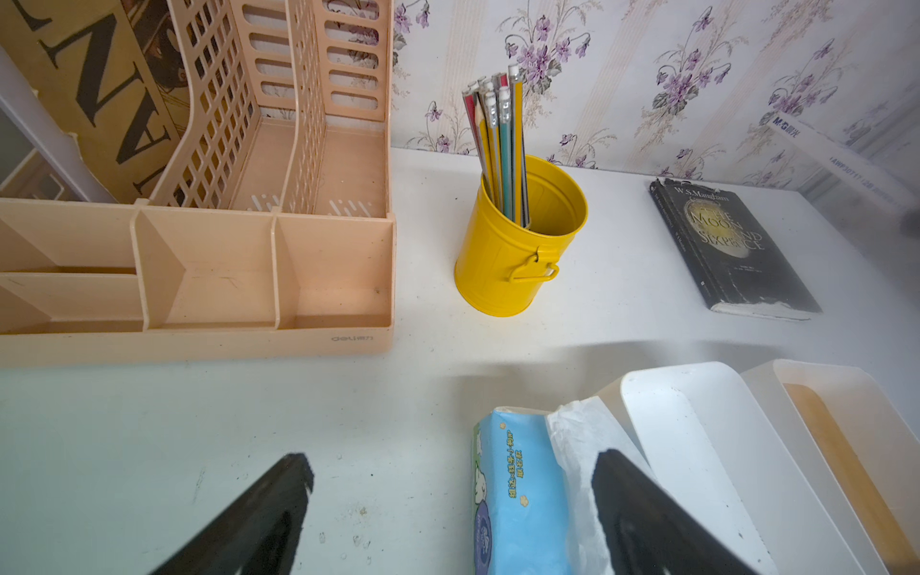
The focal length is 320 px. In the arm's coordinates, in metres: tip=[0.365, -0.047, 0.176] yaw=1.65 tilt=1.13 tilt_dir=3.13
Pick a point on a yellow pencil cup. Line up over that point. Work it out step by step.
Yellow pencil cup: at (509, 256)
Spot straight below the gripper: (408, 511)
Offset right in the picture ≈ 0.062 m
Offset up in the picture ≈ 0.157 m
Picture right, in the arm's axes = (cos(yaw), sin(yaw)) = (cos(1.65), sin(1.65)) = (-0.079, 0.997)
Picture up, in the arm's axes = (-sin(yaw), cos(yaw)) = (-0.997, -0.079)
Move = offset right × picture right + offset up × picture up = 0.062 × (-0.079, 0.997) + 0.157 × (-0.997, -0.079) = (-0.161, 0.049) m
Goal = tip + move = (0.365, -0.047) + (-0.161, 0.049) = (0.204, 0.002) m
Distance to move = √((-0.161)² + 0.049²) = 0.168 m
Lined up already (within 0.02 m)? 0.168 ≥ 0.02, so no
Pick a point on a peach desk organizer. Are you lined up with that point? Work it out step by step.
Peach desk organizer: at (155, 280)
Spot straight below the gripper: (408, 511)
Offset right in the picture ≈ -0.186 m
Offset up in the picture ≈ 0.117 m
Picture right, in the arm's axes = (cos(yaw), sin(yaw)) = (cos(1.65), sin(1.65)) = (-0.079, 0.997)
Picture up, in the arm's axes = (-sin(yaw), cos(yaw)) = (-0.997, -0.079)
Move = offset right × picture right + offset up × picture up = -0.186 × (-0.079, 0.997) + 0.117 × (-0.997, -0.079) = (-0.102, -0.195) m
Goal = tip + move = (0.365, -0.047) + (-0.102, -0.195) = (0.263, -0.242) m
Distance to move = √((-0.102)² + (-0.195)²) = 0.220 m
Lined up (within 0.02 m)? 0.220 ≥ 0.02, so no
